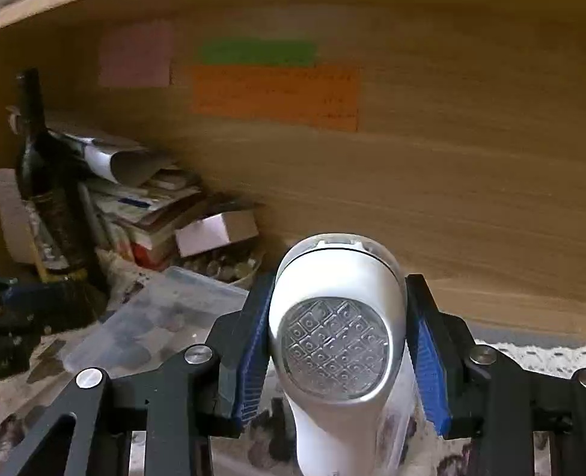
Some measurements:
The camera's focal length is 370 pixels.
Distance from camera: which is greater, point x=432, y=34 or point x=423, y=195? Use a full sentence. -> Of point x=432, y=34 and point x=423, y=195, the one farther from the camera is point x=423, y=195.
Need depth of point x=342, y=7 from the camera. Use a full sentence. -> Along the camera's viewing axis, point x=342, y=7 is 304 millimetres out.
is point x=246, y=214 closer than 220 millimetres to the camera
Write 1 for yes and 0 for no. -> 0
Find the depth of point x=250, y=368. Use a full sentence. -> The camera is separated from point x=250, y=368 by 82 millimetres.
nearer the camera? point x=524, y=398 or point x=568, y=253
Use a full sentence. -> From the camera's viewpoint, the closer of point x=524, y=398 and point x=568, y=253 is point x=524, y=398.
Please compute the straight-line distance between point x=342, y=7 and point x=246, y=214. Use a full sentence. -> The distance of point x=342, y=7 from point x=246, y=214 is about 253 millimetres.
